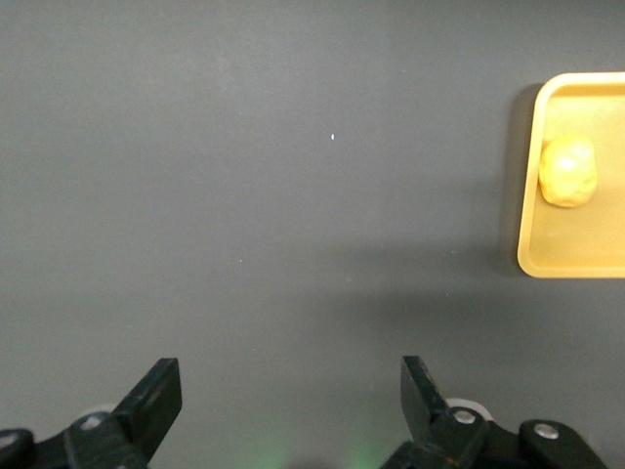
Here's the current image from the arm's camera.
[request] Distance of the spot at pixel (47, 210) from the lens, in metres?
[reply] 0.54 metres
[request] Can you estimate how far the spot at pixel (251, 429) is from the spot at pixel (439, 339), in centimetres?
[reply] 34 centimetres
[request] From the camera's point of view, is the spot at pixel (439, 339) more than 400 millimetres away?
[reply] Yes
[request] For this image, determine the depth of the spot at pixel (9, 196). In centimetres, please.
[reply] 54 centimetres
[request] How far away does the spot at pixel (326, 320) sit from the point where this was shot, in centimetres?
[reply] 58 centimetres
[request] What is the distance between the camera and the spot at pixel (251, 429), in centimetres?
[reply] 63 centimetres
